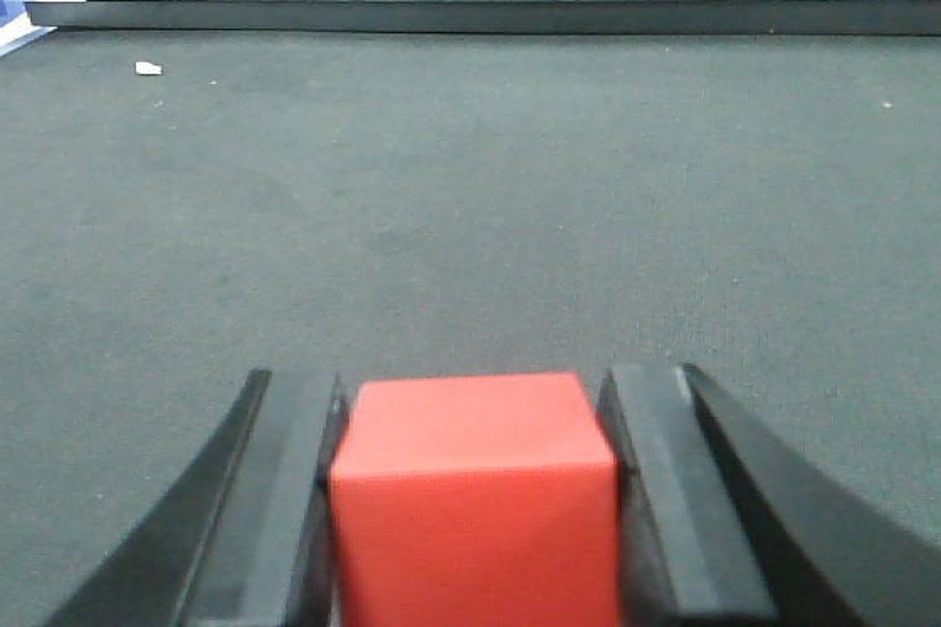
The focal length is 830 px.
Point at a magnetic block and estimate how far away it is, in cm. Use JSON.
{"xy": [473, 484], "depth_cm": 9.5}
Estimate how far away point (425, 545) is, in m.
0.096
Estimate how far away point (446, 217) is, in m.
0.652
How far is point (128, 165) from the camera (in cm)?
78.7
